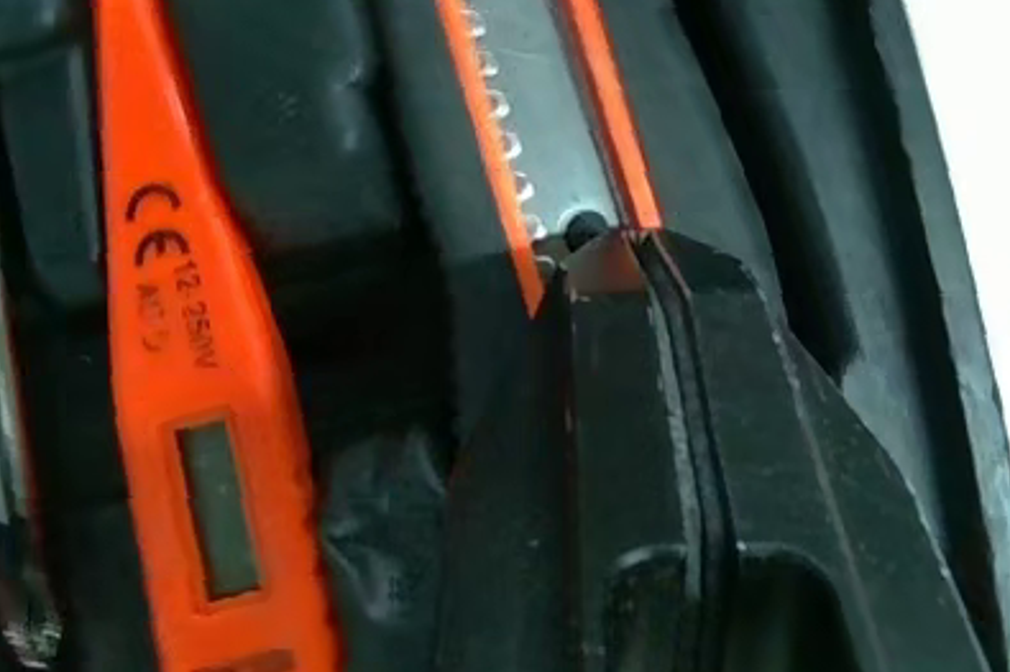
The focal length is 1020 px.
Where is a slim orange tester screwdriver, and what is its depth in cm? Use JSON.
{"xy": [203, 443], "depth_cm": 9.8}
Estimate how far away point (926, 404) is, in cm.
9.6
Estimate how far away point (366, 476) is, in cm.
9.9
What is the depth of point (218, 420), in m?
0.098
